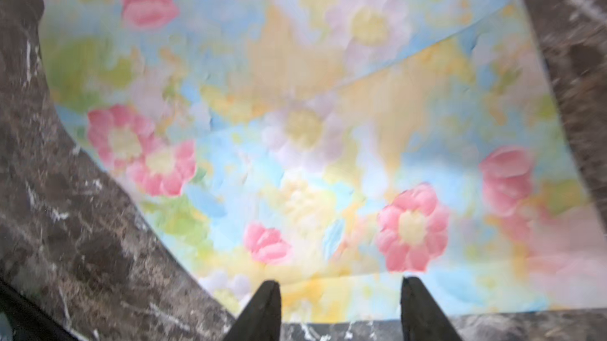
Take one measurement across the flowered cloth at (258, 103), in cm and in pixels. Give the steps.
Actual size ≈ 28.2 cm
Edge pixels: (55, 103), (554, 103)
Size in pixels = 554 - 55 = 499 px
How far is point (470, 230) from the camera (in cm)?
16.9
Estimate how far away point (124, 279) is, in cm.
26.5
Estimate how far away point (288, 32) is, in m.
0.18
